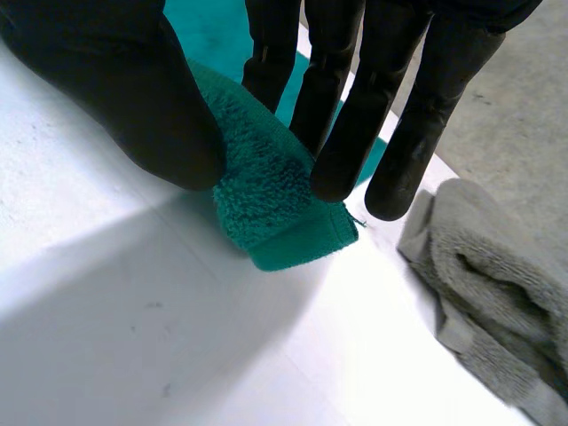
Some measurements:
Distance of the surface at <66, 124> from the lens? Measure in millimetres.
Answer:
180mm.
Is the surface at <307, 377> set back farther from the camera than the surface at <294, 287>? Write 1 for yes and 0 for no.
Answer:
0
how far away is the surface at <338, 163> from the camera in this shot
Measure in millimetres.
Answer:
119mm.
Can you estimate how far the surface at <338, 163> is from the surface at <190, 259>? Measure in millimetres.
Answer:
93mm.
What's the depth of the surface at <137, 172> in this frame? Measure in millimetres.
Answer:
187mm.
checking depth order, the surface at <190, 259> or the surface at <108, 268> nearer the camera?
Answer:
The surface at <108, 268>.
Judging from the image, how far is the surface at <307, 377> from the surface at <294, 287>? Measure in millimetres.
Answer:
50mm.
